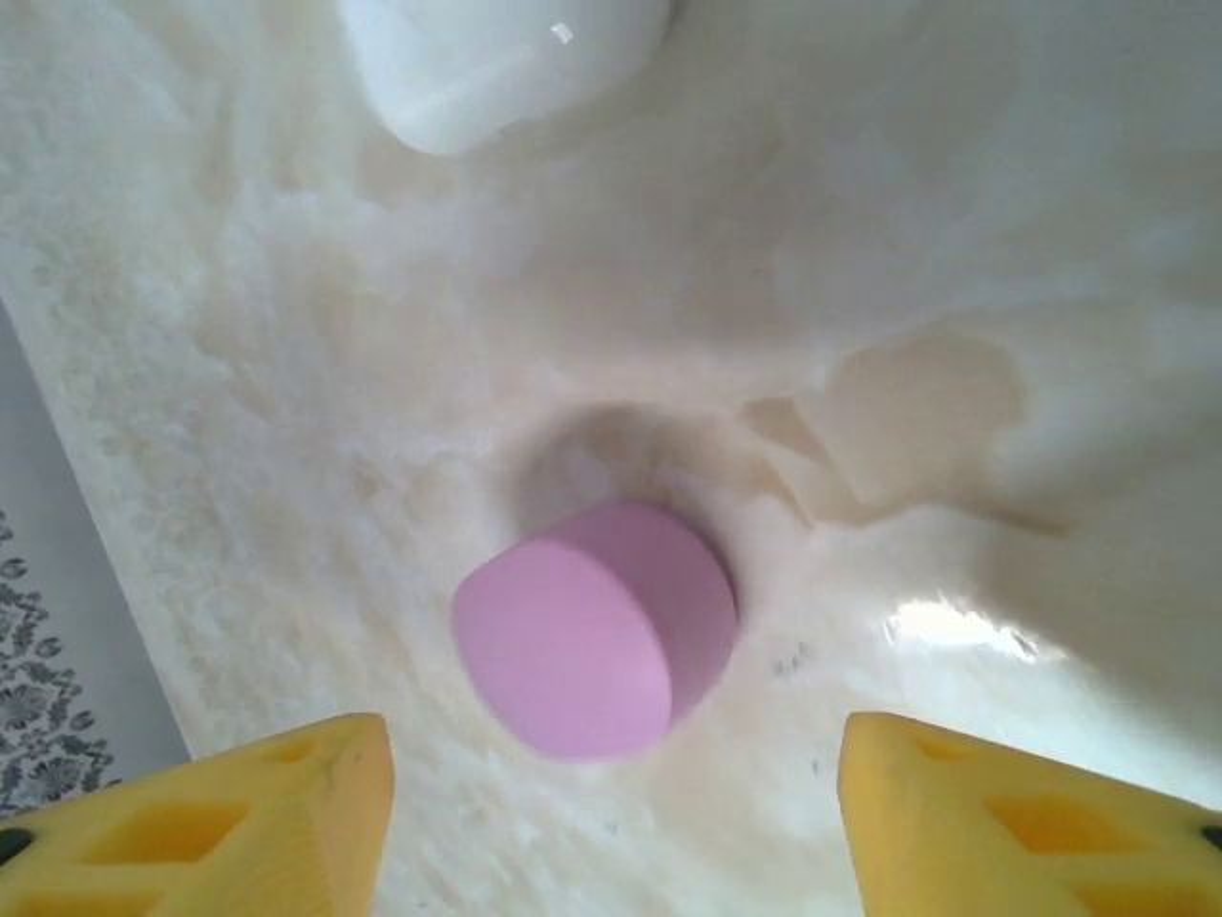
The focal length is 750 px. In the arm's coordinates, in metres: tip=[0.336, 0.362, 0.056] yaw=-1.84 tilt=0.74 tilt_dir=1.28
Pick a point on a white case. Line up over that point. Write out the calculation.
White case: pixel (501, 60)
Spot straight below the gripper: (796, 597)
Gap right in the image ≈ -0.043 m
Gap up in the image ≈ 0.078 m
Image right, in the arm's axes = (cos(yaw), sin(yaw)) = (cos(-1.84), sin(-1.84)) = (-0.266, -0.964)
Image up, in the arm's axes = (-sin(yaw), cos(yaw)) = (0.964, -0.266)
Move = gap right × image right + gap up × image up = -0.043 × (-0.266, -0.964) + 0.078 × (0.964, -0.266) = (0.087, 0.021) m
Goal = tip + move = (0.336, 0.362) + (0.087, 0.021) = (0.423, 0.383) m
Distance to move = √(0.087² + 0.021²) = 0.089 m
Lined up already (within 0.02 m)? 0.089 ≥ 0.02, so no
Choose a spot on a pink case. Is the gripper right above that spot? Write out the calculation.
Pink case: pixel (596, 627)
Spot straight below the gripper: (796, 597)
Gap right in the image ≈ -0.021 m
Gap up in the image ≈ -0.003 m
Image right, in the arm's axes = (cos(yaw), sin(yaw)) = (cos(-1.84), sin(-1.84)) = (-0.266, -0.964)
Image up, in the arm's axes = (-sin(yaw), cos(yaw)) = (0.964, -0.266)
Move = gap right × image right + gap up × image up = -0.021 × (-0.266, -0.964) + (-0.003) × (0.964, -0.266) = (0.003, 0.021) m
Goal = tip + move = (0.336, 0.362) + (0.003, 0.021) = (0.339, 0.383) m
Distance to move = √(0.003² + 0.021²) = 0.021 m
Lined up (within 0.02 m)? 0.021 ≥ 0.02, so no
